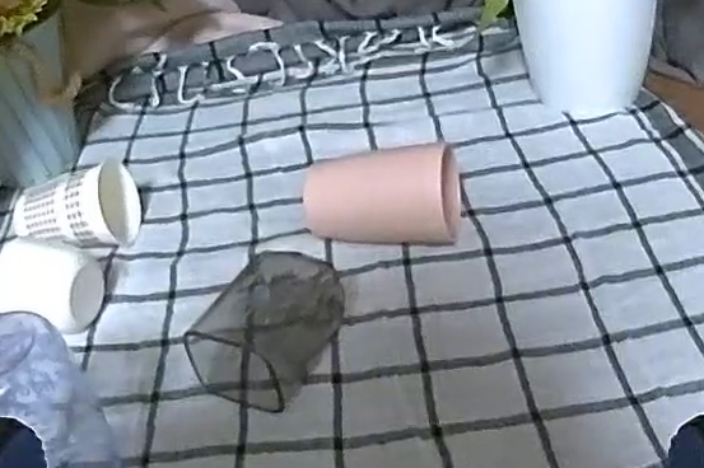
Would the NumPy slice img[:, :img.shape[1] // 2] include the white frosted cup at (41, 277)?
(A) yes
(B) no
A

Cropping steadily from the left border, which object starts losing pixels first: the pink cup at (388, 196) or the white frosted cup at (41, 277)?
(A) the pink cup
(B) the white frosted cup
B

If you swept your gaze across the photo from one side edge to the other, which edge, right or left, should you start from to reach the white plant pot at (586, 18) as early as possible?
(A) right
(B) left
A

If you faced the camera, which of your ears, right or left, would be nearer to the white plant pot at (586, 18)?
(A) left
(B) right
A

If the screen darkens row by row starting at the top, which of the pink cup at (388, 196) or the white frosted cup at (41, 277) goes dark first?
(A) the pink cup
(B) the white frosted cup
A

